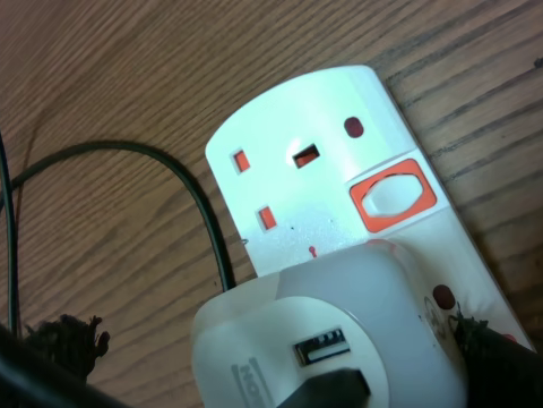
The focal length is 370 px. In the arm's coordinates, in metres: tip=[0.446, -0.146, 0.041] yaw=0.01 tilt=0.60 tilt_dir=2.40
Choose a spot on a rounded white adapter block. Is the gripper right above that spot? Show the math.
Rounded white adapter block: pixel (310, 323)
Spot straight below the gripper: (273, 337)
Offset right in the image: about 0.013 m
Offset up in the image: about 0.008 m
Image right, in the arm's axes = (cos(yaw), sin(yaw)) = (cos(0.01), sin(0.01)) = (1.000, 0.010)
Image up, in the arm's axes = (-sin(yaw), cos(yaw)) = (-0.010, 1.000)
Move = offset right * image right + offset up * image up = 0.013 * (1.000, 0.010) + 0.008 * (-0.010, 1.000) = (0.013, 0.008) m
Target = tip + move = (0.446, -0.146) + (0.013, 0.008) = (0.459, -0.138) m
Length of the move = sqrt(0.013^2 + 0.008^2) = 0.015 m
Lined up (within 0.02 m)? 0.015 < 0.02, so yes
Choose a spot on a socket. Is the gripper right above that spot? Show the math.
Socket: pixel (304, 186)
Spot straight below the gripper: (273, 337)
Offset right in the image: about -0.003 m
Offset up in the image: about 0.039 m
Image right, in the arm's axes = (cos(yaw), sin(yaw)) = (cos(0.01), sin(0.01)) = (1.000, 0.010)
Image up, in the arm's axes = (-sin(yaw), cos(yaw)) = (-0.010, 1.000)
Move = offset right * image right + offset up * image up = -0.003 * (1.000, 0.010) + 0.039 * (-0.010, 1.000) = (-0.003, 0.039) m
Target = tip + move = (0.446, -0.146) + (-0.003, 0.039) = (0.443, -0.107) m
Length of the move = sqrt((-0.003)^2 + 0.039^2) = 0.039 m
Lined up (within 0.02 m)? 0.039 >= 0.02, so no
